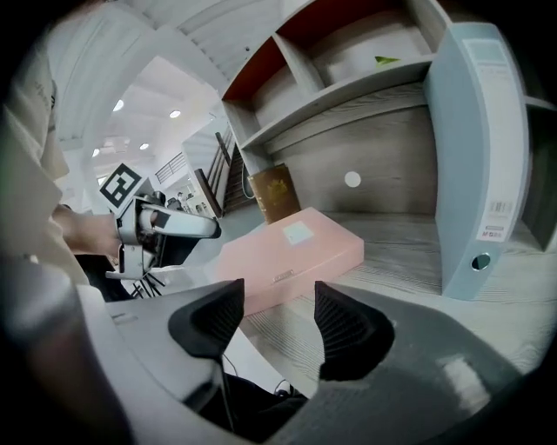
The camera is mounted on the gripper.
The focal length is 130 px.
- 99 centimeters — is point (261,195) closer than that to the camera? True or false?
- True.
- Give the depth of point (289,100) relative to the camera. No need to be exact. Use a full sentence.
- The distance between the camera and point (289,100) comes out to 35 centimeters.
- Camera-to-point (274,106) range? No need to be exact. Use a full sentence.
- Point (274,106) lies at roughly 40 centimeters from the camera.
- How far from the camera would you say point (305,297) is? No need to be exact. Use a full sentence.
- The estimated depth of point (305,297) from the camera is 22 centimeters.
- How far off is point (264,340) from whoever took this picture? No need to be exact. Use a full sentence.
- The range from the camera to point (264,340) is 17 centimeters.
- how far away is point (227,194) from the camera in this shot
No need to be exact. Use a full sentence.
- The estimated depth of point (227,194) from the camera is 375 centimeters.
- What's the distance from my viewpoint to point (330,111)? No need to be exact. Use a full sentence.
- The distance between the camera and point (330,111) comes out to 28 centimeters.
